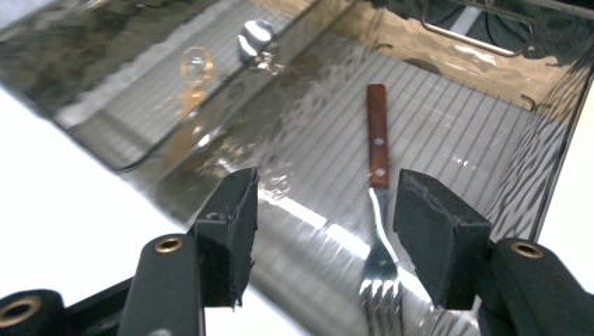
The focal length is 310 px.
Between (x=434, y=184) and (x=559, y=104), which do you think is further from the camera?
(x=559, y=104)

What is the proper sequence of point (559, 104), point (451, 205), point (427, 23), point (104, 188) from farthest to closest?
point (427, 23)
point (104, 188)
point (559, 104)
point (451, 205)

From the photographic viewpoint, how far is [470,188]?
220mm

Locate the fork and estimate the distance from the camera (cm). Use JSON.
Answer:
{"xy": [378, 175], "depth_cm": 22.6}

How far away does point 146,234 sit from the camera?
0.710ft

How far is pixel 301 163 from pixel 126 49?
0.671 ft

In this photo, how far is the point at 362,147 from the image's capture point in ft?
0.79

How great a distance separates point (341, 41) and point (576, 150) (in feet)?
0.65

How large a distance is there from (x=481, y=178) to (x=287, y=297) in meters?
0.16

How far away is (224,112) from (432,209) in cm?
14.7

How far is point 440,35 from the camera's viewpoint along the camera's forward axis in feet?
0.88

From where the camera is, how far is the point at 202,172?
206 mm

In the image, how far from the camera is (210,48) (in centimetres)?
31.7

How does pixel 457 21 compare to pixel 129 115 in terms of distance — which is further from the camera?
pixel 129 115

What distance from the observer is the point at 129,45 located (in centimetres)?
28.9

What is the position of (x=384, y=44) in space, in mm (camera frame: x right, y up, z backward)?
(86, 122, -298)

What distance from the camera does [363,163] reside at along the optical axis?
9.26 inches

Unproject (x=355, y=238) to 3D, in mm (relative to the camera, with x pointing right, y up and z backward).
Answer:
(40, -48, -206)
